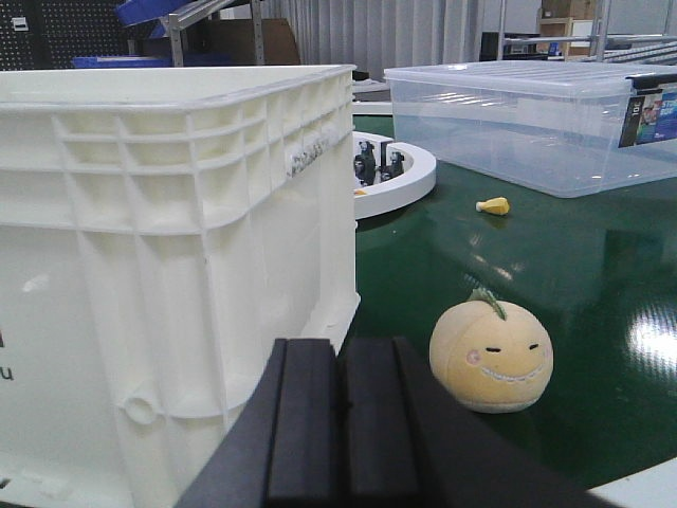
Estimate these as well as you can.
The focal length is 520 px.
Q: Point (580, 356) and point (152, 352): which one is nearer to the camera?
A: point (152, 352)
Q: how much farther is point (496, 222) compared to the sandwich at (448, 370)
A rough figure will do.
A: no sandwich in view
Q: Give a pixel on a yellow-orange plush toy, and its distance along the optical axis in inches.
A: (491, 362), 13 inches
